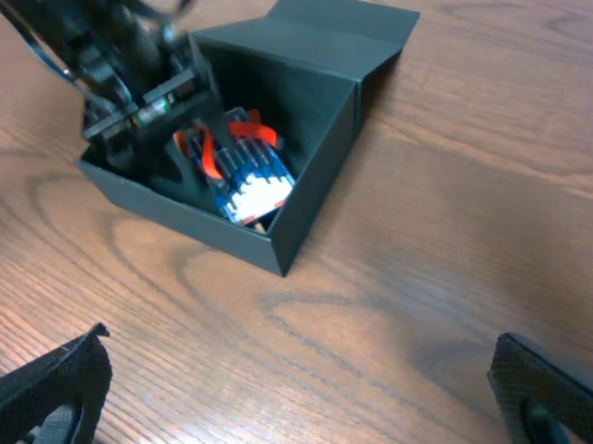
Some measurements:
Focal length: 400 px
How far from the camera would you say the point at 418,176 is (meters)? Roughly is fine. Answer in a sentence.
The point at 418,176 sits 0.41 m from the camera.
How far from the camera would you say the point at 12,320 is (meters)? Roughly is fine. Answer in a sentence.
The point at 12,320 sits 0.37 m from the camera.
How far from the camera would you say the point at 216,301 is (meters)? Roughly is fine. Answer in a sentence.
The point at 216,301 sits 0.36 m from the camera.
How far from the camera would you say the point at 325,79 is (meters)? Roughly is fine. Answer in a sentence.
The point at 325,79 sits 0.39 m from the camera.
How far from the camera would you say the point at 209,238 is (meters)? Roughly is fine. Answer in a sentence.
The point at 209,238 sits 0.36 m from the camera.
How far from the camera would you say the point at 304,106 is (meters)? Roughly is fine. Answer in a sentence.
The point at 304,106 sits 0.43 m from the camera.
